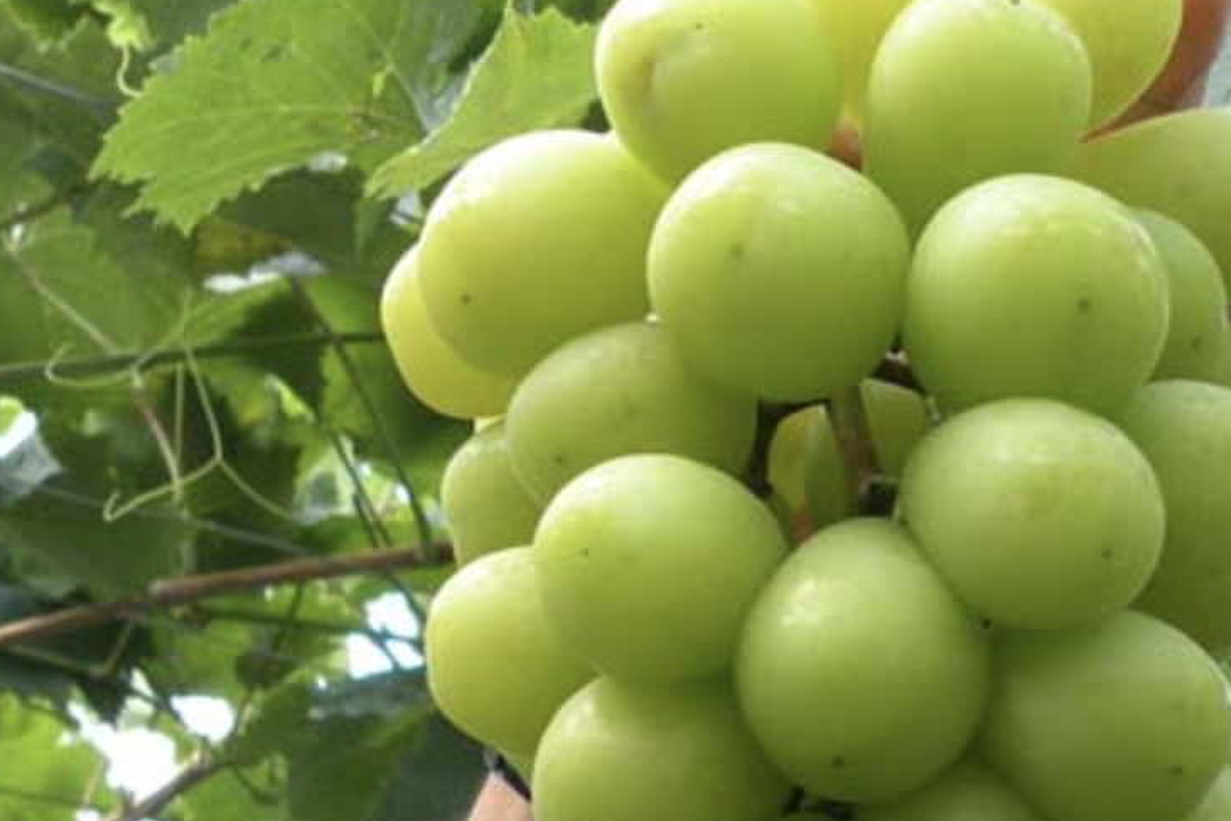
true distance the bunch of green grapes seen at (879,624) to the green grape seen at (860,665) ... 0.6 cm
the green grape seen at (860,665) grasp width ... 3.4 cm
